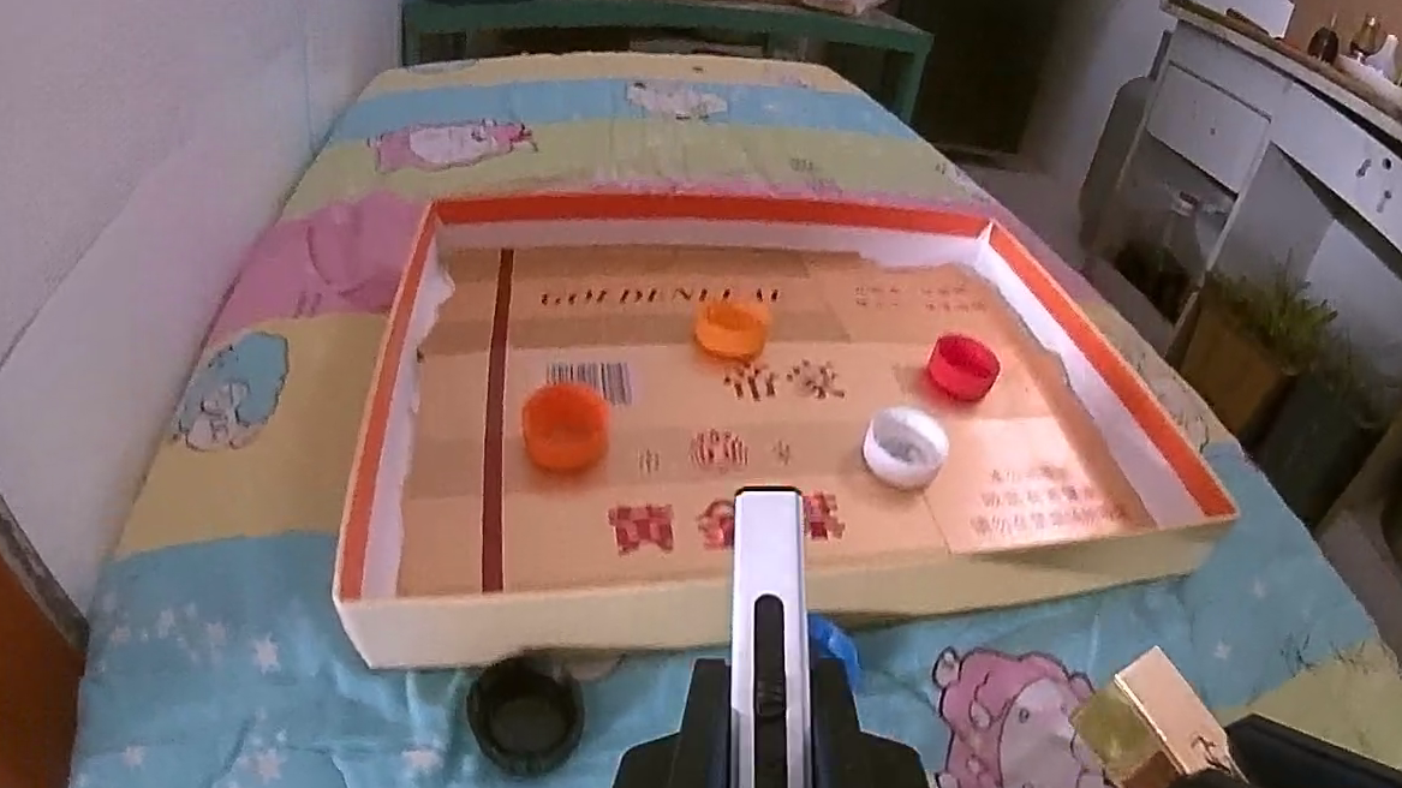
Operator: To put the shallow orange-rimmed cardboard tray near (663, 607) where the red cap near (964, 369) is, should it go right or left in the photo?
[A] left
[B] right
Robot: [B] right
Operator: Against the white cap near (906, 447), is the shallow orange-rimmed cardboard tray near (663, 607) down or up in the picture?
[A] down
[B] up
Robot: [A] down
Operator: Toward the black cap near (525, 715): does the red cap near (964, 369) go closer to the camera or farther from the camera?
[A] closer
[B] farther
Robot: [A] closer
